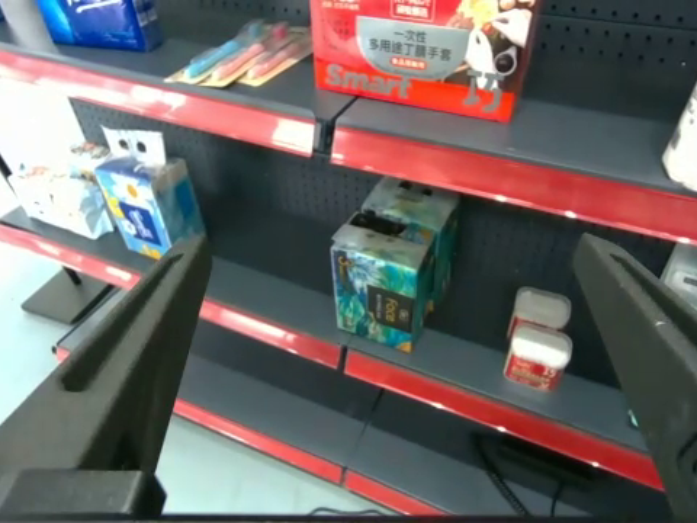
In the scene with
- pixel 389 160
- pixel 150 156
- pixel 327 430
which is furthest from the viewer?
pixel 327 430

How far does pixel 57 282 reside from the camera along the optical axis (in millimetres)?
1383

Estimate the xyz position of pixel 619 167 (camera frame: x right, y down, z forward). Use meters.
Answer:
(0.250, -0.086, 0.436)

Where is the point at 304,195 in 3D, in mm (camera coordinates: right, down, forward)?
(-85, -128, 932)

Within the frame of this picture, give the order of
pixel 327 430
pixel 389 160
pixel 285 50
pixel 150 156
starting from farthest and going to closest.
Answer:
pixel 327 430
pixel 150 156
pixel 285 50
pixel 389 160

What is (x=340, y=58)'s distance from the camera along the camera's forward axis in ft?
1.756

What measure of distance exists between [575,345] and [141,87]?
731 millimetres

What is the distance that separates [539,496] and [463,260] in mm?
501

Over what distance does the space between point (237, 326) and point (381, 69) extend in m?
0.486

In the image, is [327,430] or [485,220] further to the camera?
[327,430]

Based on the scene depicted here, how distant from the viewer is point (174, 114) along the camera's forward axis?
577mm

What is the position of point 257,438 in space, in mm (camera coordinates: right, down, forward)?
(-186, 364, 987)

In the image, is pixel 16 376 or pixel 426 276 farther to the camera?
pixel 16 376

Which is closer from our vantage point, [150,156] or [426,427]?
[150,156]

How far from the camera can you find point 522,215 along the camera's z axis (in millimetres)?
760

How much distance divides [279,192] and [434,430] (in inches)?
23.20

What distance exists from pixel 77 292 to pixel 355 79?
115.1 cm

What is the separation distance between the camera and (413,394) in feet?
2.380

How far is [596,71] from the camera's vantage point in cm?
59.1

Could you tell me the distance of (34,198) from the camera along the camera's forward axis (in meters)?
0.929

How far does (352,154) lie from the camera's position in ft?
1.664

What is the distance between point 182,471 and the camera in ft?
3.322

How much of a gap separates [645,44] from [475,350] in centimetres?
47.2
